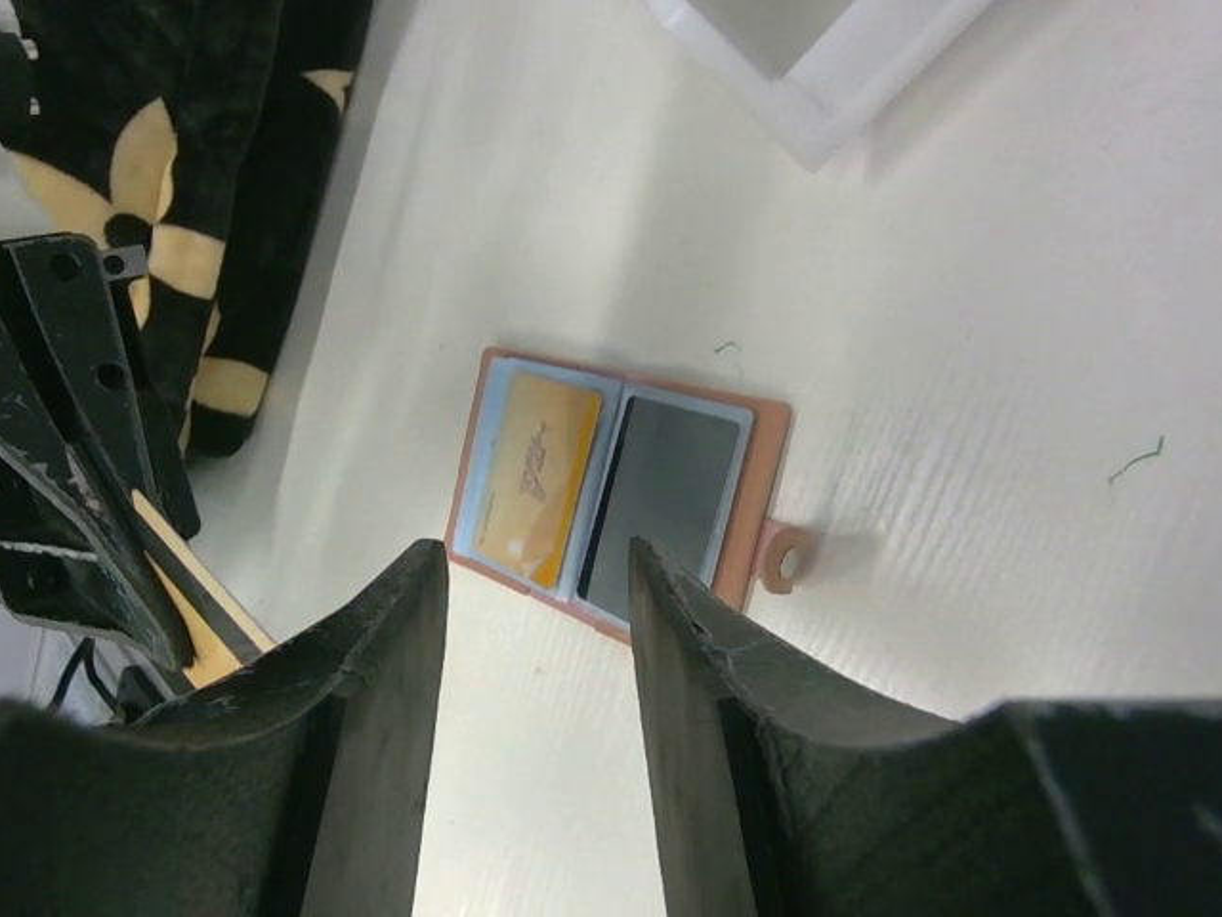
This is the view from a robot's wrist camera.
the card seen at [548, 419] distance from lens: 36.1 cm
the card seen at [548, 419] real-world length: 8.6 cm
